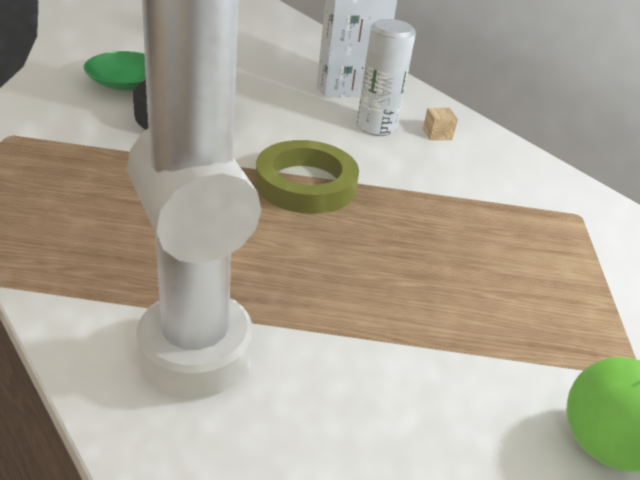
<question>how much further back is the bowl at 117,69 compared to the can at 385,76</question>
<answer>around 11.8 centimetres</answer>
<question>Check if the spot at pixel 227,259 is closer to camera than the spot at pixel 368,27.</question>
<answer>yep</answer>
<question>The cube at 440,123 — depth?</question>
<answer>around 82.7 centimetres</answer>
<question>what depth is the spot at pixel 481,140 at</question>
<answer>around 85.4 centimetres</answer>
<question>From the camera's point of view, is the spot at pixel 362,350 more than 130 centimetres away?</question>
<answer>nope</answer>
<question>How much distance separates the camera from the spot at pixel 108,331?</question>
<answer>around 53.0 centimetres</answer>
